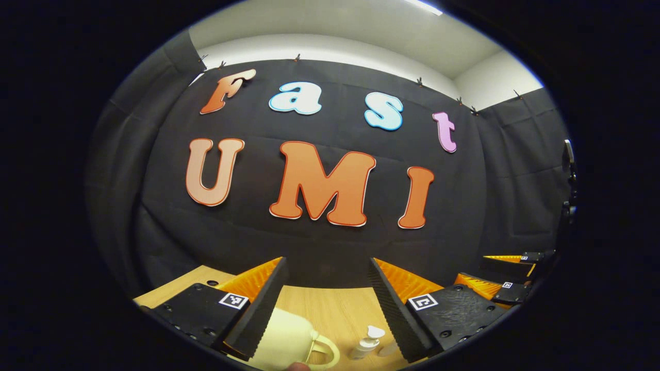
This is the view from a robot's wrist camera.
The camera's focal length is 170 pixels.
- what's the gap in depth from pixel (404, 286) to pixel (369, 207)
1) 69 inches
2) 123 inches
3) 39 inches
4) 22 inches
- 4
- Tell me how far into the scene pixel (374, 304) sits, measured from the camera.
1) 20 inches
2) 6 inches
3) 11 inches
- 1
- Compute the depth of pixel (255, 241) in camera coordinates.
1) 38 inches
2) 24 inches
- 2
- Check: pixel (416, 217) nearer than 40 inches to camera?
1) No
2) Yes
- 2
- How far do you reckon pixel (416, 217) is from pixel (255, 241)?
1) 28 inches
2) 55 inches
- 1
- Along the viewing direction, how far away is pixel (293, 226)?
1) 24 inches
2) 53 inches
3) 11 inches
- 1
- How far away from the viewer does pixel (336, 225) sit?
1) 25 inches
2) 36 inches
- 1
